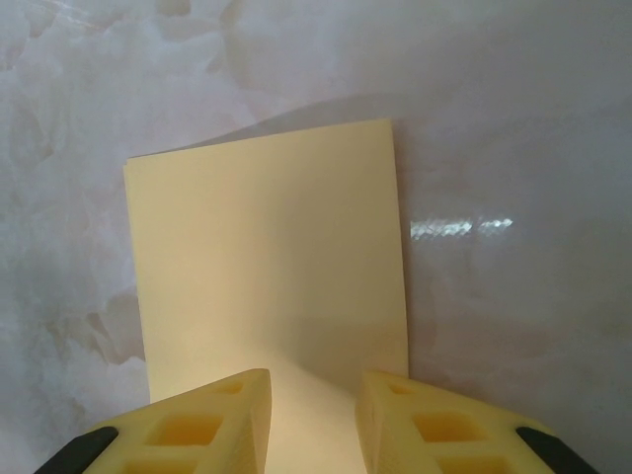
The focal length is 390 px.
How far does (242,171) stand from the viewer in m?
0.10

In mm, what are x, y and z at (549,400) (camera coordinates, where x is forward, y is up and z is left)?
(73, -30, -44)

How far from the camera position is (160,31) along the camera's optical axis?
112 millimetres

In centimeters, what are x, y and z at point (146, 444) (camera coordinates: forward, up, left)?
(6.1, -3.2, 2.7)

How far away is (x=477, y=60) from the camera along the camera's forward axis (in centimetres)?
7.2

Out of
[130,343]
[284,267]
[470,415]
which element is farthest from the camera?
[130,343]

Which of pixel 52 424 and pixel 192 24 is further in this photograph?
pixel 52 424

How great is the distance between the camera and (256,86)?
9.7 centimetres

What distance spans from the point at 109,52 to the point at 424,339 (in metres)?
0.13

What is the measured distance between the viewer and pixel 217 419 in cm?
6.8

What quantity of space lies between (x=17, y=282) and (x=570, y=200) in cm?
21.7

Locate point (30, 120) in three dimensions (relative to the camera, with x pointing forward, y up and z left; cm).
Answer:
(15.5, 4.9, 11.6)

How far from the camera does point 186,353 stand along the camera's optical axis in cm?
11.7

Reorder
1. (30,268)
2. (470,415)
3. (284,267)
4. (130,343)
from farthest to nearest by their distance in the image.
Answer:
(30,268), (130,343), (284,267), (470,415)

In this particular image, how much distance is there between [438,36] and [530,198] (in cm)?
3.6

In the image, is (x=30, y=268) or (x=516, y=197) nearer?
(x=516, y=197)

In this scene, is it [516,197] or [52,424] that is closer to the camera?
[516,197]

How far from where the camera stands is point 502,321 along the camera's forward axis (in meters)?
0.07

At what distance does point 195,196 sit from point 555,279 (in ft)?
0.29

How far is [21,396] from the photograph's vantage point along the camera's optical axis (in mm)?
193

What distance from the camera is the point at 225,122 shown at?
0.10 meters

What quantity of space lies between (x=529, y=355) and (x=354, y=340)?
36 mm

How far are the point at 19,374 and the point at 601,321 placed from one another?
239 millimetres
